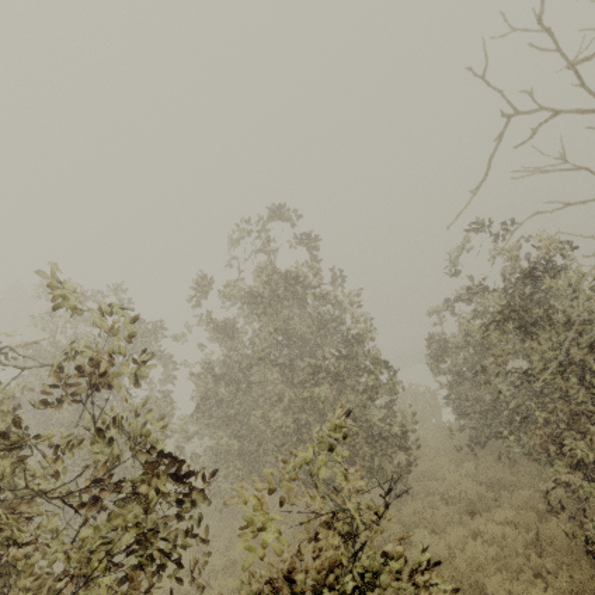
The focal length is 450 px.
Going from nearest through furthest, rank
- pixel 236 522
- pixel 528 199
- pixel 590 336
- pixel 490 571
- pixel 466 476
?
pixel 590 336
pixel 490 571
pixel 466 476
pixel 236 522
pixel 528 199

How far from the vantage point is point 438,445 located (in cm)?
1251

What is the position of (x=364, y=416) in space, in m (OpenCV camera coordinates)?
(1.25, 2.23, 8.12)

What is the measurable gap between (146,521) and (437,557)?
6351mm

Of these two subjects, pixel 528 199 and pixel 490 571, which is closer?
pixel 490 571

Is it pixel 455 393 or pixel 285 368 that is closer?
pixel 285 368

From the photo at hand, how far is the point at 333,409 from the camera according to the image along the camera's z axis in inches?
325

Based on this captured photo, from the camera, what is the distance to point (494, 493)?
8.54 meters

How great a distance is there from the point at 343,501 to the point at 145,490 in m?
1.07

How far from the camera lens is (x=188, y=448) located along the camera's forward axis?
21802 millimetres

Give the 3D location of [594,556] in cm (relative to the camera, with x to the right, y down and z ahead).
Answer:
(365, 320, 517)

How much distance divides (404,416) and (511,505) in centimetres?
305

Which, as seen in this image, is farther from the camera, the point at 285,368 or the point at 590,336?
the point at 285,368

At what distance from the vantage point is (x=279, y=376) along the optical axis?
9.52 m

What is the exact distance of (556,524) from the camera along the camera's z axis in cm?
671

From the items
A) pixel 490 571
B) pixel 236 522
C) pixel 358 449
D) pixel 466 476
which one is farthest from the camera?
pixel 236 522

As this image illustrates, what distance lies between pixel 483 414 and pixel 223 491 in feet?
21.9

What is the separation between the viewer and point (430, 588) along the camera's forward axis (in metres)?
2.28

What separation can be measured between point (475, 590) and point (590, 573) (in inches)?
59.6

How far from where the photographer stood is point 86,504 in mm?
2644

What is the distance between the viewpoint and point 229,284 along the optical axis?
951 centimetres

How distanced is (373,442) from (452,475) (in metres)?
3.01
